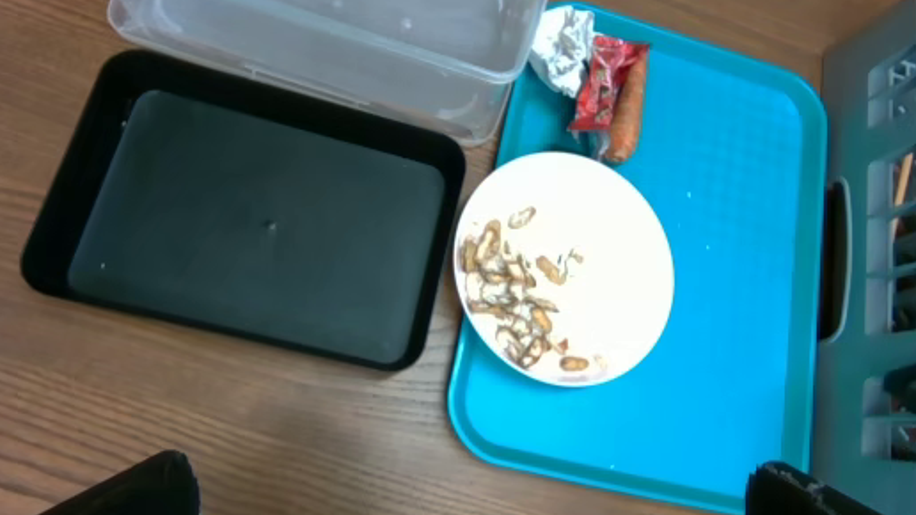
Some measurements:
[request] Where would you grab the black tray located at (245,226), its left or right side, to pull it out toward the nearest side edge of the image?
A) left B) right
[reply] A
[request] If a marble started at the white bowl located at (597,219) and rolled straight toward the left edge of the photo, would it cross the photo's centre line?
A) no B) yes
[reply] B
